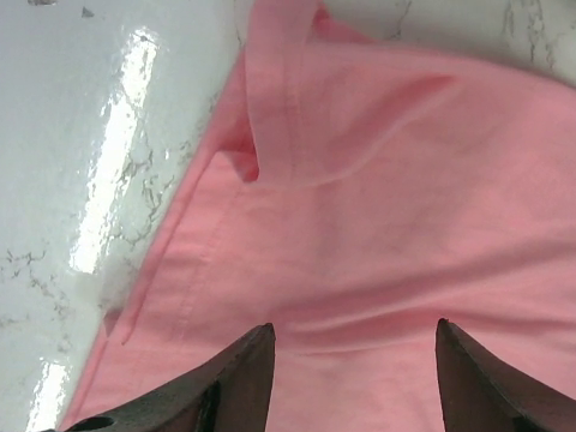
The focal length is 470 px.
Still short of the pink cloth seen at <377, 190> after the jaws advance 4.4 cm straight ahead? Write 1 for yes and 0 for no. 1
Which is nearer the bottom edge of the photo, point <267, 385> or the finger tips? point <267, 385>
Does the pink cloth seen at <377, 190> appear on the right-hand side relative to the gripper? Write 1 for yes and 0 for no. 1
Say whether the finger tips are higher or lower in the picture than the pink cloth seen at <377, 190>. lower
